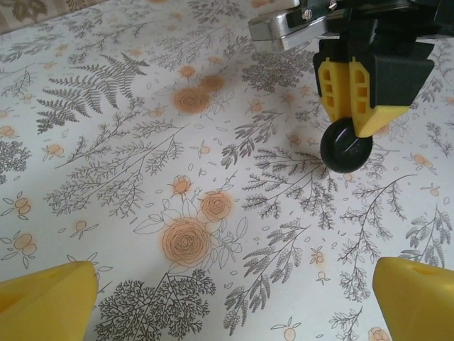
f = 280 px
the black round disc @ (345, 152) measured width:
4.5 cm
the black round disc @ (345, 152) distance from viewpoint:
23.3 cm
